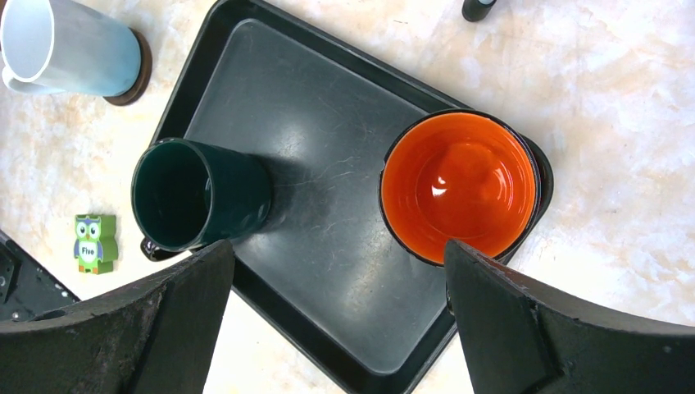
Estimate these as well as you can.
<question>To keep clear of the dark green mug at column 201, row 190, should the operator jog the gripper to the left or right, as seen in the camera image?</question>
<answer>right</answer>
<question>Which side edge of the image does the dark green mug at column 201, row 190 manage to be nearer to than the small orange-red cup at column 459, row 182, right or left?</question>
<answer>left</answer>
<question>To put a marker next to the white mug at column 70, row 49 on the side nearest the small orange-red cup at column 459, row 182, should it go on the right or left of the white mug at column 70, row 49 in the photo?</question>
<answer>right</answer>
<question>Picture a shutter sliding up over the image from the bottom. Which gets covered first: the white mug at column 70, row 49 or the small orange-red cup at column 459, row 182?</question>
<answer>the small orange-red cup</answer>
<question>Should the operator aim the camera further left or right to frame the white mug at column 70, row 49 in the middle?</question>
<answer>left</answer>
